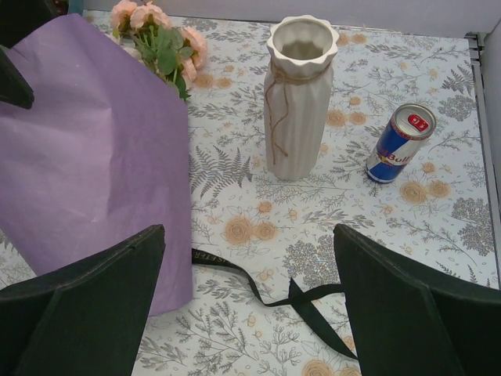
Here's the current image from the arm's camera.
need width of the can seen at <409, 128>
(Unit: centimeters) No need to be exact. Approximately 5 centimeters.
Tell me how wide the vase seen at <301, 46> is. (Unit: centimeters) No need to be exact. My estimate is 7 centimeters.
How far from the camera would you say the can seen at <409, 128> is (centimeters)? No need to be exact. I'd estimate 37 centimeters.
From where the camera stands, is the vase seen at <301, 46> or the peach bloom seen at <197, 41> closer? The vase sits closer.
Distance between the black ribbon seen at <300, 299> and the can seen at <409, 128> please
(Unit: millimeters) roughly 263 millimeters
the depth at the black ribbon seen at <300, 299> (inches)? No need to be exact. It's roughly 17 inches from the lens.
